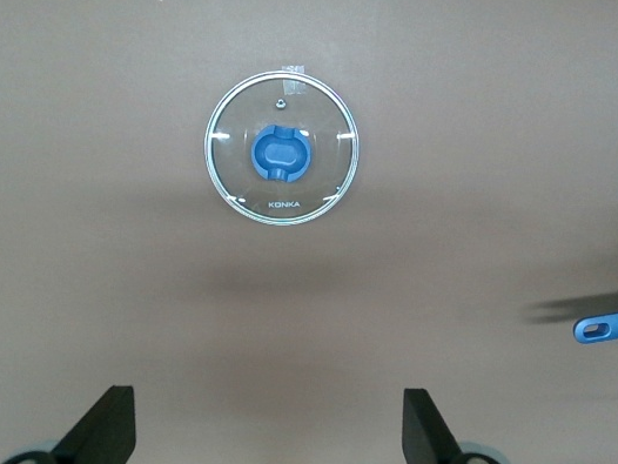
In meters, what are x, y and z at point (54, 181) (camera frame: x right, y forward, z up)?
(-0.286, 0.503, 0.057)

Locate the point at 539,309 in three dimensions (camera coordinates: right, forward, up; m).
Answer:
(0.293, 0.583, -0.098)

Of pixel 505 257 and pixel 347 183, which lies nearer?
pixel 347 183

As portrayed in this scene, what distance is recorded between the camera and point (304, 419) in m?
0.601

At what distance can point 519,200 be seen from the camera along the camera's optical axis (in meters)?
0.543

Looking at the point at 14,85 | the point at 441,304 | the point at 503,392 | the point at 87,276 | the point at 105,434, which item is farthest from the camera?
the point at 503,392

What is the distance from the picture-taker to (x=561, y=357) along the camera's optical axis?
603mm

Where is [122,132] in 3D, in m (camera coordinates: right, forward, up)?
(-0.205, 0.493, 0.110)

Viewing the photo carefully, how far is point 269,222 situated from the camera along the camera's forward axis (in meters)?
0.527

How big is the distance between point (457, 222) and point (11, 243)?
0.524 m

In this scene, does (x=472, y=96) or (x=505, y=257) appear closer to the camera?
(x=472, y=96)

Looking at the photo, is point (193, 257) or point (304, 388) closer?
point (193, 257)

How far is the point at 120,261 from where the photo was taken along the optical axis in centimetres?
53.2

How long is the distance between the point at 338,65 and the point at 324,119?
0.194 ft

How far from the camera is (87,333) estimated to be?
0.552m

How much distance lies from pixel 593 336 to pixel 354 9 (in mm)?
426

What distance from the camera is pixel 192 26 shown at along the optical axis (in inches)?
18.51

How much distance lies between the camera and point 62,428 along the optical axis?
582 mm

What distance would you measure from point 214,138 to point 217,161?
0.026 metres

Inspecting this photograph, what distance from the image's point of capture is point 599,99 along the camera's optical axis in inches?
20.37

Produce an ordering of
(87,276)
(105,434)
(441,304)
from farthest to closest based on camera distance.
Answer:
(441,304)
(87,276)
(105,434)

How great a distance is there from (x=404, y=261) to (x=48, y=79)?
44.8cm

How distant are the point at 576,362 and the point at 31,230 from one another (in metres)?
0.701
